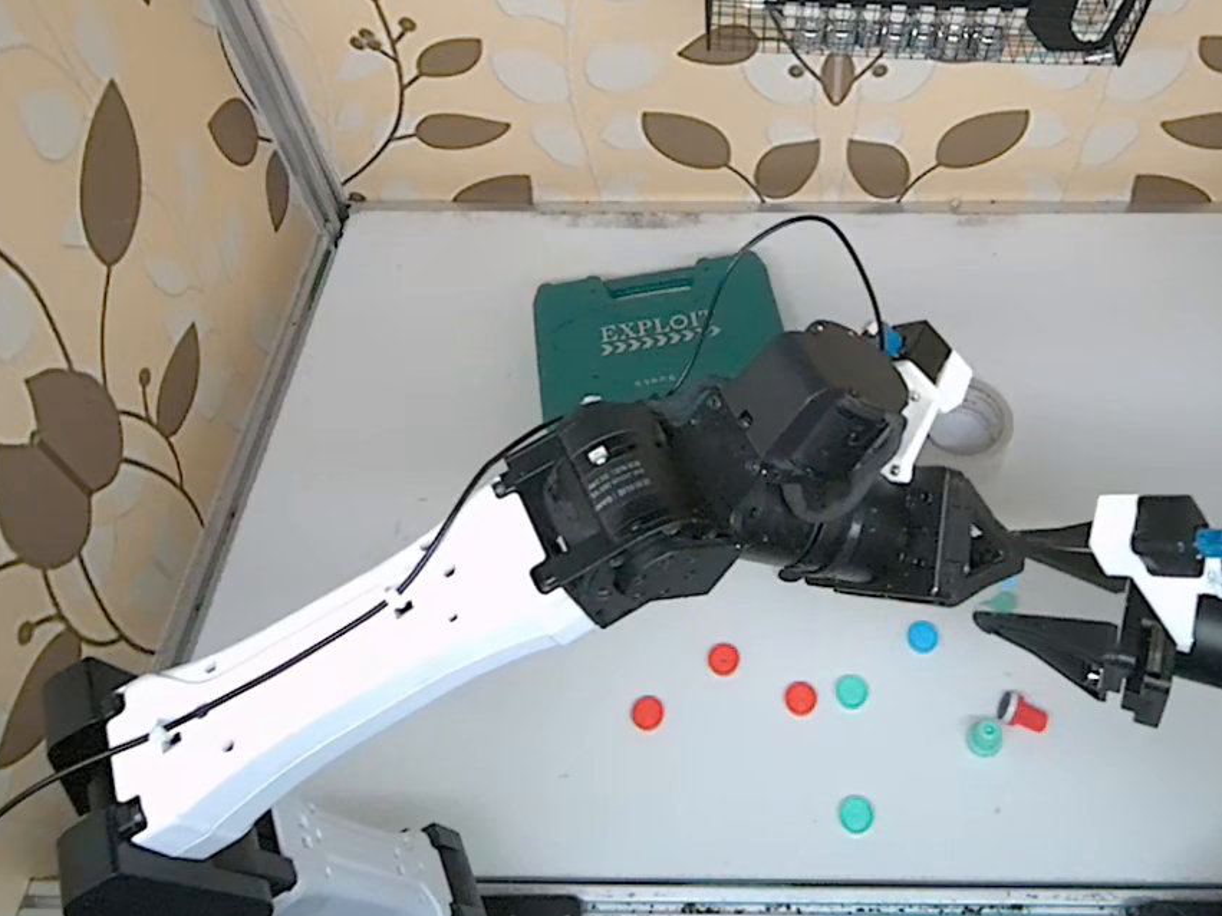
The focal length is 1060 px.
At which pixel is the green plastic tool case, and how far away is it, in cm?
(621, 328), 106.1 cm
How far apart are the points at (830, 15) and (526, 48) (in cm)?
37.4
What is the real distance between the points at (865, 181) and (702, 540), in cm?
84.7
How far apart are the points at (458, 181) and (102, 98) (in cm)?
41.9
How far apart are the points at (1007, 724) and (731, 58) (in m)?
0.696
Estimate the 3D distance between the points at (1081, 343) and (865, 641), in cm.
40.2
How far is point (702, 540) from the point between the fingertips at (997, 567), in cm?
23.4
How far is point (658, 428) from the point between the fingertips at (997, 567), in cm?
24.1
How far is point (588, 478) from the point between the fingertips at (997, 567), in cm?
27.9
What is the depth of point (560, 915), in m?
0.766
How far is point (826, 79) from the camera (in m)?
1.133
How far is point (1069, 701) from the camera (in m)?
0.879
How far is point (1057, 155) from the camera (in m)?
1.206
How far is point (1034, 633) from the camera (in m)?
0.579
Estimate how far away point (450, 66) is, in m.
1.111
